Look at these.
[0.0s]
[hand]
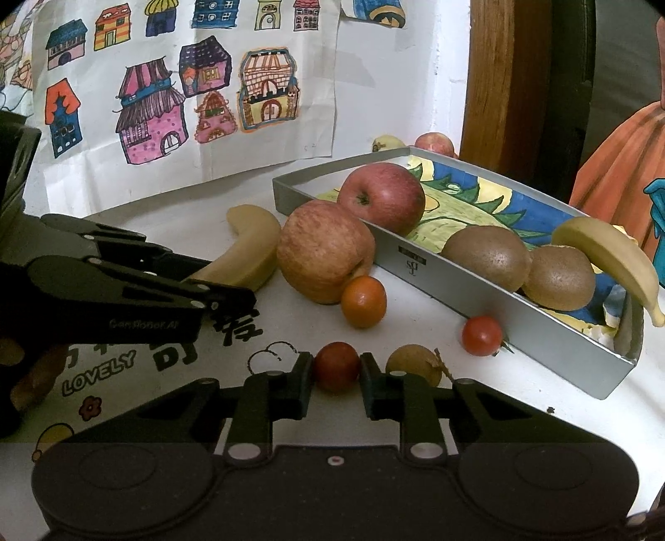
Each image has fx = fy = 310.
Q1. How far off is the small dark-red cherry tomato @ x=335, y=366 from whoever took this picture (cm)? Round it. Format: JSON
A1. {"result_cm": 13}

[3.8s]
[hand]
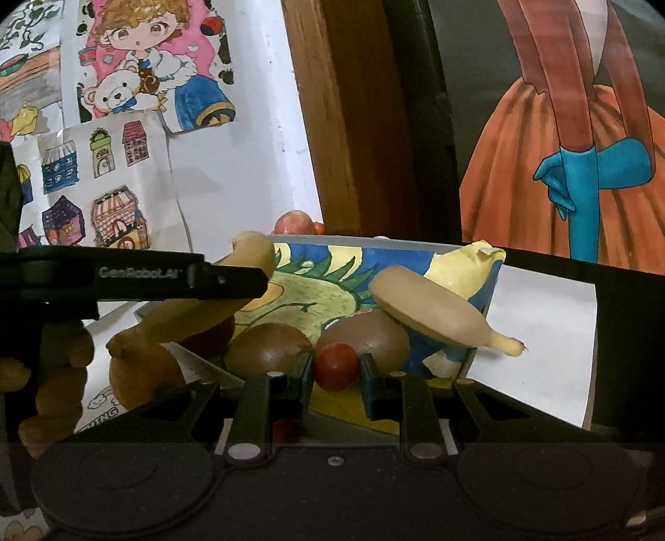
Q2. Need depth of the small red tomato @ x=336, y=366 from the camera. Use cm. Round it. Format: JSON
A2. {"result_cm": 13}

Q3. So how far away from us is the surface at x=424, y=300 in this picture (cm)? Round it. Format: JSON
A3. {"result_cm": 17}

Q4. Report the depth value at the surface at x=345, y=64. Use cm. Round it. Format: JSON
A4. {"result_cm": 41}

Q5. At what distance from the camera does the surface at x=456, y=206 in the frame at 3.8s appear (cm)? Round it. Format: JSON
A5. {"result_cm": 61}

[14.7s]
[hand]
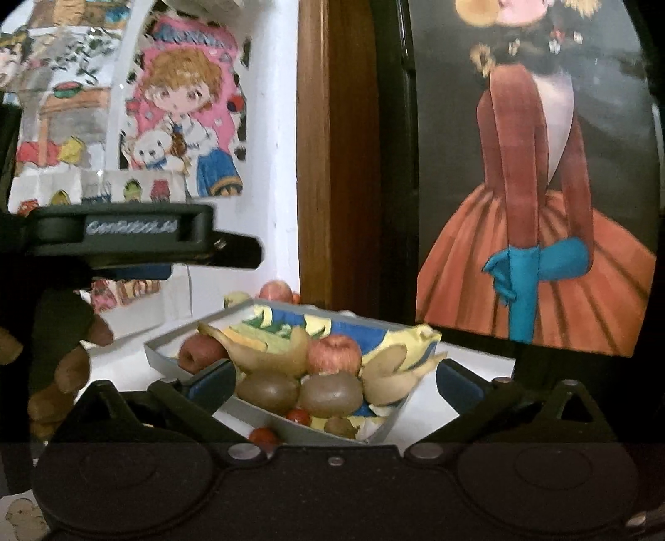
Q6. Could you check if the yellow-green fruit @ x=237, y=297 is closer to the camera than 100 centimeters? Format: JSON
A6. {"result": true}

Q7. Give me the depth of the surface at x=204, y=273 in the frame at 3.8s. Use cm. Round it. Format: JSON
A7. {"result_cm": 13}

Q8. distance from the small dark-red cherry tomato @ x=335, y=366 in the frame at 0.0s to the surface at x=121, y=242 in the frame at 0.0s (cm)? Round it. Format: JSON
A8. {"result_cm": 16}

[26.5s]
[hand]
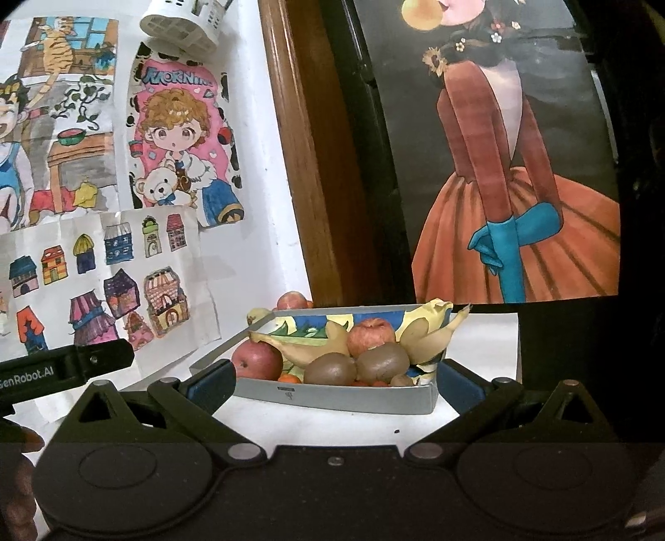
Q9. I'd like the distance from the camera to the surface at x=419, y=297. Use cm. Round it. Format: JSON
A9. {"result_cm": 84}

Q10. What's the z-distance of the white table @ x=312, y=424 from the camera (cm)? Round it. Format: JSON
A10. {"result_cm": 32}

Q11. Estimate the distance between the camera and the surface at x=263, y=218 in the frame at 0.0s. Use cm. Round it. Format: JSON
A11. {"result_cm": 25}

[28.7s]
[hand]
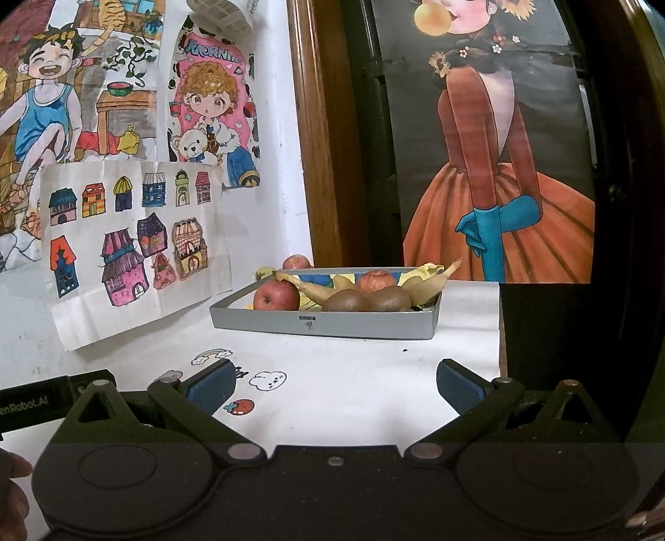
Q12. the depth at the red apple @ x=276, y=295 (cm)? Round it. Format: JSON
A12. {"result_cm": 44}

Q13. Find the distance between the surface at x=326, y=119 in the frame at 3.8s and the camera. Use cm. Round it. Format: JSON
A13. {"result_cm": 45}

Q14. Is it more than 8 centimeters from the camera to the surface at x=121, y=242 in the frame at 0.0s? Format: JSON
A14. {"result": true}

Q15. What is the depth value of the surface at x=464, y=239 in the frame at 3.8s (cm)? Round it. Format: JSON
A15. {"result_cm": 63}

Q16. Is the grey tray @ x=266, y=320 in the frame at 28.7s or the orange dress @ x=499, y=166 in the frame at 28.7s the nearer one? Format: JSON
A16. {"result": "grey tray"}

